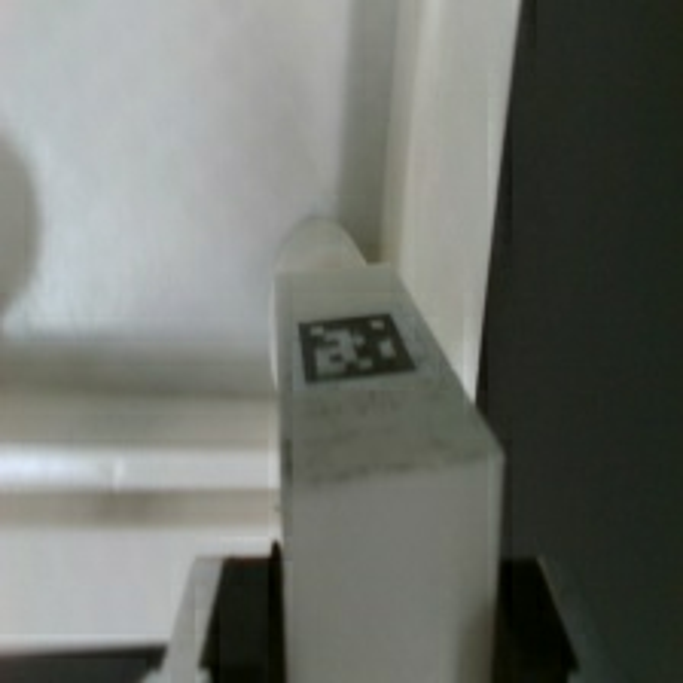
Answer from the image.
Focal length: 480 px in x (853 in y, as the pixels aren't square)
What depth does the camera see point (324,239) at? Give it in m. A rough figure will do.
0.15m
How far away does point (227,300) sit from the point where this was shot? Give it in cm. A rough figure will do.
15cm
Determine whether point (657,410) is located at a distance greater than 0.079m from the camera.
yes
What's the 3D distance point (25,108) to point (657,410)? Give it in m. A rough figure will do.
0.22m
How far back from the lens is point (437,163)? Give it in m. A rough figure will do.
0.13m
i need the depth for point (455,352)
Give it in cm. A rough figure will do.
14cm
